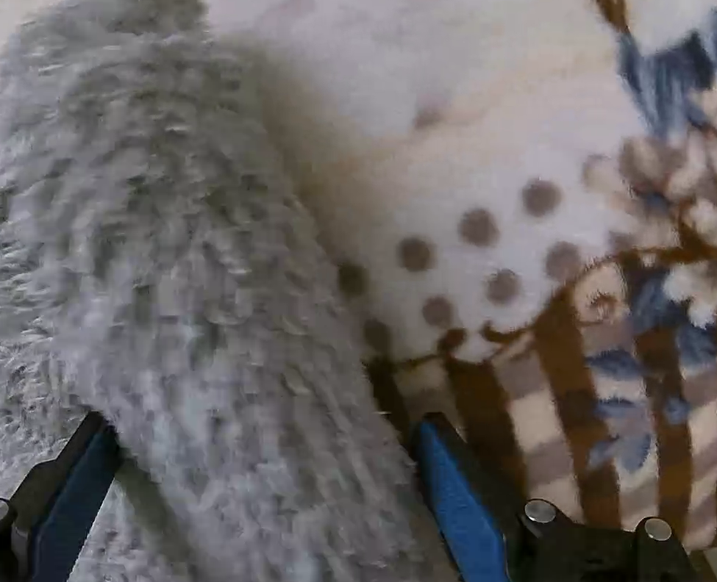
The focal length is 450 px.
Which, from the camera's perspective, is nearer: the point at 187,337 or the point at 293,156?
the point at 187,337

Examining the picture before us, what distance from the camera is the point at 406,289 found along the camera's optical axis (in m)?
0.12

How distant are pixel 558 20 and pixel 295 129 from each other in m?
0.08

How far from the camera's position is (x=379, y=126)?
0.11 m

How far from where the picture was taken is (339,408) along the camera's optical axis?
0.299ft

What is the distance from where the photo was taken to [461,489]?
86 mm

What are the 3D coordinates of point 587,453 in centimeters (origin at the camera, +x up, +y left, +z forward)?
(-4.5, -6.7, 10.9)

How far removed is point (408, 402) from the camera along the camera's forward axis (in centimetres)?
12.1

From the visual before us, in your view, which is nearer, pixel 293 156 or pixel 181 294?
pixel 181 294

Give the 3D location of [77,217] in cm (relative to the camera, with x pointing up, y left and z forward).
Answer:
(1.7, 6.3, 8.6)

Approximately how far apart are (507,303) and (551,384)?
2.6 centimetres

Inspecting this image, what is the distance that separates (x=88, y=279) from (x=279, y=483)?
0.06 m

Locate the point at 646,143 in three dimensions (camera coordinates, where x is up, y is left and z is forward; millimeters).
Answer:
(37, -77, 95)

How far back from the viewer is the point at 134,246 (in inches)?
3.35

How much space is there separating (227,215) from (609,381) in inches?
4.13

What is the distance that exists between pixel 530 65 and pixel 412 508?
0.11m

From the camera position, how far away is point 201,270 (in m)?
0.09

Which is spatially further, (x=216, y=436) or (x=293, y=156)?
(x=293, y=156)

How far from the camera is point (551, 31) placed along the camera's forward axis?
0.10 m

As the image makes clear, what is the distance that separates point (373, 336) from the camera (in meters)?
0.12
